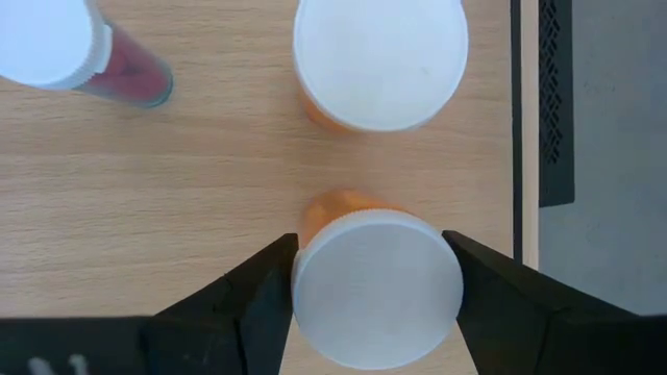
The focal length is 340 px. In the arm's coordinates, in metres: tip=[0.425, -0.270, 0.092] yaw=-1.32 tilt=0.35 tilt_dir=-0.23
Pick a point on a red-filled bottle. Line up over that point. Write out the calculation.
Red-filled bottle: at (79, 52)
Going straight down, the gripper lands at: (369, 246)
Gap right in the image ≈ -0.075 m
Gap up in the image ≈ 0.051 m
Image right, in the arm's axes = (cos(yaw), sin(yaw)) = (cos(-1.32), sin(-1.32)) = (0.248, -0.969)
Image up, in the arm's axes = (-sin(yaw), cos(yaw)) = (0.969, 0.248)
Move = gap right · image right + gap up · image up = -0.075 · (0.248, -0.969) + 0.051 · (0.969, 0.248) = (0.031, 0.085) m
New position = tip + move = (0.425, -0.270) + (0.031, 0.085) = (0.456, -0.185) m
Length of the move = √(0.031² + 0.085²) = 0.090 m
Lined up already (within 0.02 m)? 0.090 ≥ 0.02, so no
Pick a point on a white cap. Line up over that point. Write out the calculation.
White cap: at (377, 290)
Going straight down, the gripper lands at: (369, 246)
Gap right in the image ≈ -0.006 m (measured parallel to the ground, though from here the point appears right of the landing spot)
Gap up in the image ≈ -0.004 m
Image right, in the arm's axes = (cos(yaw), sin(yaw)) = (cos(-1.32), sin(-1.32)) = (0.248, -0.969)
Image up, in the arm's axes = (-sin(yaw), cos(yaw)) = (0.969, 0.248)
Move = gap right · image right + gap up · image up = -0.006 · (0.248, -0.969) + (-0.004) · (0.969, 0.248) = (-0.005, 0.005) m
New position = tip + move = (0.425, -0.270) + (-0.005, 0.005) = (0.420, -0.265) m
Length of the move = √((-0.005)² + 0.005²) = 0.007 m
Lined up already (within 0.02 m)? 0.007 < 0.02, so yes
